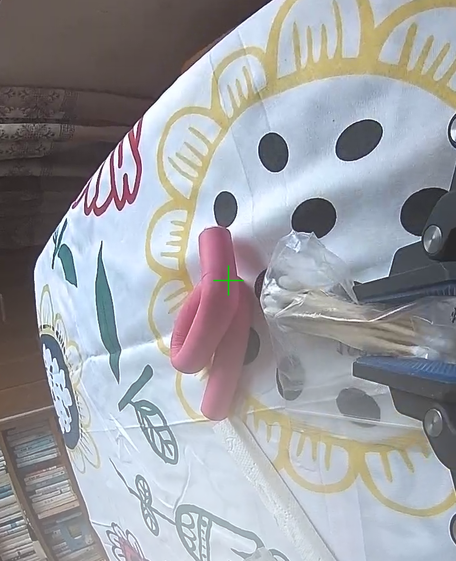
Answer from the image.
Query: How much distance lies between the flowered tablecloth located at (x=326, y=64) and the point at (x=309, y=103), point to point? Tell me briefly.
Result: Best guess: 19 millimetres.
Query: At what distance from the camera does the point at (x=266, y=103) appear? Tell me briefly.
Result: Close to 155 millimetres.
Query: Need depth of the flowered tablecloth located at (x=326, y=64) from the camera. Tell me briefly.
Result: About 130 millimetres.
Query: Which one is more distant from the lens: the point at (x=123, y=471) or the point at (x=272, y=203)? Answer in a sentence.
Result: The point at (x=123, y=471) is the farther one.
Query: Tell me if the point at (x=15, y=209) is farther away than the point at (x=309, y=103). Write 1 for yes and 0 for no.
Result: 1
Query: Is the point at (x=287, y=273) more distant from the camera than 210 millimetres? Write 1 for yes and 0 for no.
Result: 0
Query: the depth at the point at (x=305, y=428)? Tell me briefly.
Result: Roughly 151 millimetres.
